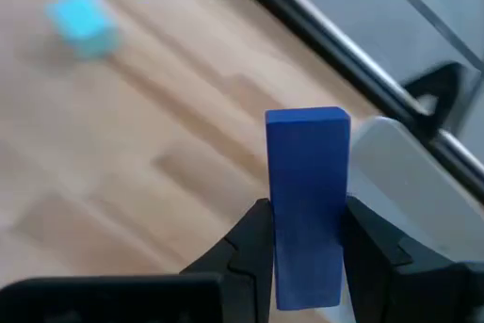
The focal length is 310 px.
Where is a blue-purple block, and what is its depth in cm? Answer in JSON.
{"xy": [308, 131], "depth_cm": 8.7}
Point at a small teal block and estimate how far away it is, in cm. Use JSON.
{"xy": [86, 27], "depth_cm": 21.9}
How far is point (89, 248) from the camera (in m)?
0.22
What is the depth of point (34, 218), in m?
0.22
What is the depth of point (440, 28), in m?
1.74
